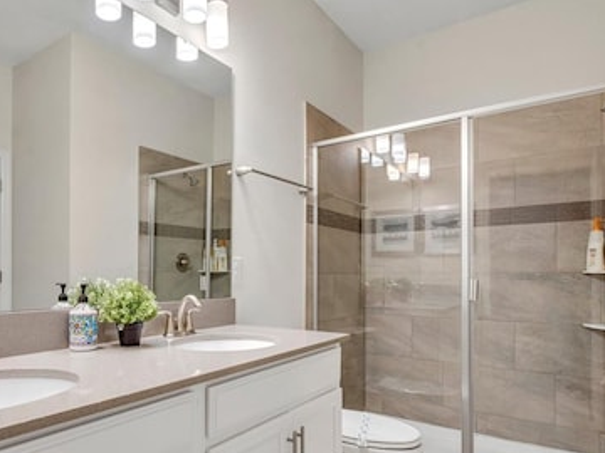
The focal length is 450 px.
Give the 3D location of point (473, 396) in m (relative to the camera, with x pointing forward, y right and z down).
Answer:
(2.46, 0.85, 0.88)

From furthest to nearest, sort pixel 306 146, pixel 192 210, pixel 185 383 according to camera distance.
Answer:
pixel 306 146, pixel 192 210, pixel 185 383

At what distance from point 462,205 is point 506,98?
0.94 m

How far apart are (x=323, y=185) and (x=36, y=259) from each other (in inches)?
74.4

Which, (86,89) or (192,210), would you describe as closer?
(86,89)

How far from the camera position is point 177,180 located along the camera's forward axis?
1.80 m

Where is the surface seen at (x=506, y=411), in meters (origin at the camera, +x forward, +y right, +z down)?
(2.77, 1.13, 1.07)

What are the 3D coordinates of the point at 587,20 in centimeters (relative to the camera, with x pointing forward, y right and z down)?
(300, 150, -110)

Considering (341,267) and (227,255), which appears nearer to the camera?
(227,255)

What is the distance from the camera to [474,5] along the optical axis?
314 centimetres

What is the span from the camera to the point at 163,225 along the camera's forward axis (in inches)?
67.2

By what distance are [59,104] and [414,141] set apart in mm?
2158

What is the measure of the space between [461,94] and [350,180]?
91 centimetres

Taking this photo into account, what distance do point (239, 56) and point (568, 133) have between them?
1.83 m

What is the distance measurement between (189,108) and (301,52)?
1.08 m

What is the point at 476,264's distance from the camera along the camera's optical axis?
267 centimetres

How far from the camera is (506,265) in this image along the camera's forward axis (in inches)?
112

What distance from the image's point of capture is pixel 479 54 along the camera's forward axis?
326 centimetres

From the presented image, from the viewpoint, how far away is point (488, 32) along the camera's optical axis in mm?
3242

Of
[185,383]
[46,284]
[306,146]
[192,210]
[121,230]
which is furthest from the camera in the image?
[306,146]

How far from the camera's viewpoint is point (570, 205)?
9.38ft

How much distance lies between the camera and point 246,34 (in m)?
2.25

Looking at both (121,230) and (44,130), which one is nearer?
(44,130)
